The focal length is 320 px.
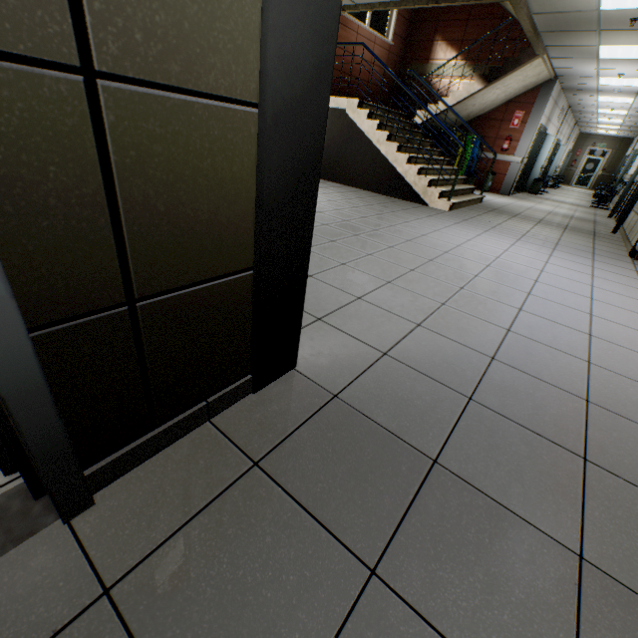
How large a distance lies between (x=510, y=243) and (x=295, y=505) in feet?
16.6

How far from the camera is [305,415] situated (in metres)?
1.40

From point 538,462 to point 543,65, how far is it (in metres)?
10.7

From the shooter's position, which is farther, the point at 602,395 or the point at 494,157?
the point at 494,157

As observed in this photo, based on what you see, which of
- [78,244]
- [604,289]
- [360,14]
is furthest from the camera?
[360,14]

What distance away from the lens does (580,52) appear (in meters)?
7.01

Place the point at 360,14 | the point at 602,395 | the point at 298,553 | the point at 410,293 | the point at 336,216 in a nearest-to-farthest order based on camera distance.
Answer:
1. the point at 298,553
2. the point at 602,395
3. the point at 410,293
4. the point at 336,216
5. the point at 360,14

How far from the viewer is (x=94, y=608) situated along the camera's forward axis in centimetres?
78

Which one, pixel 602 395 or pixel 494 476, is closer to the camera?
pixel 494 476

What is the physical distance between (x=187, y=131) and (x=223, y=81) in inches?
6.4

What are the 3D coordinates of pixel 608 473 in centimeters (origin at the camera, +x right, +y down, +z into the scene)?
(122, 65, 135)

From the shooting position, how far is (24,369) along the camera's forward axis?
2.24 ft

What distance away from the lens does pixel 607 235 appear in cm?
659

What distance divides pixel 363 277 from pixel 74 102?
2403 mm

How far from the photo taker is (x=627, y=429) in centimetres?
160

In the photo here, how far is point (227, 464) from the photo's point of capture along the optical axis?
1.15 m

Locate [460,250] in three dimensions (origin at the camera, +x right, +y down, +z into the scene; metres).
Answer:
(1.80, -0.87, 4.07)

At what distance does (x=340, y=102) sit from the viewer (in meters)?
7.18

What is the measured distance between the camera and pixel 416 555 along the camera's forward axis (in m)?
0.98

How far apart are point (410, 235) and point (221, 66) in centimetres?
392

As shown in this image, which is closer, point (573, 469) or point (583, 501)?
point (583, 501)

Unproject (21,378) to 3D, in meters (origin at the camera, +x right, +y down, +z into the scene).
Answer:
(-0.64, 0.13, 0.69)

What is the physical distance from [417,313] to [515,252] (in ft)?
9.54
